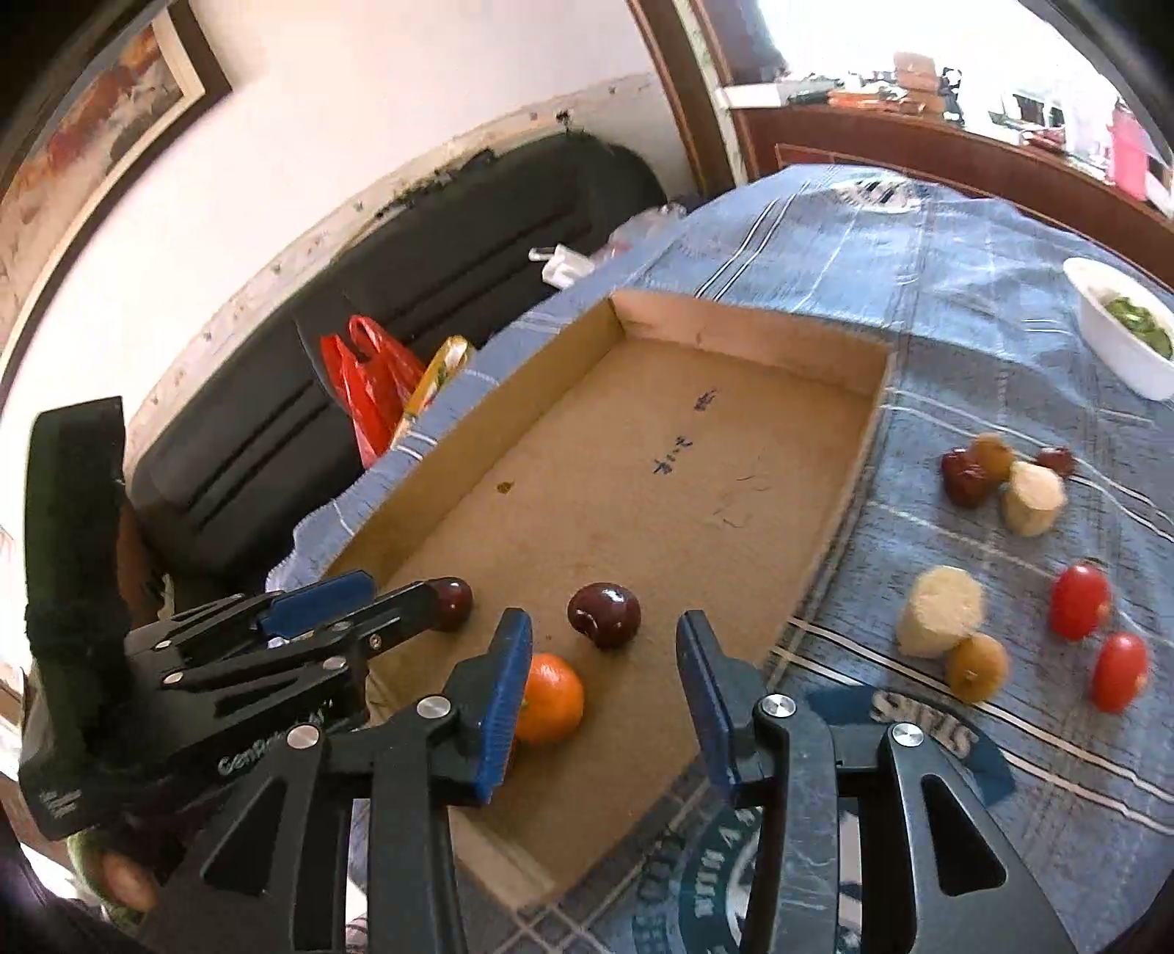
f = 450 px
Is the width of the brown round fruit at column 605, row 610 above 1 centimetre?
yep

closest to cam between the red bag at column 376, row 385 and the shallow cardboard tray at column 679, row 452?
the shallow cardboard tray

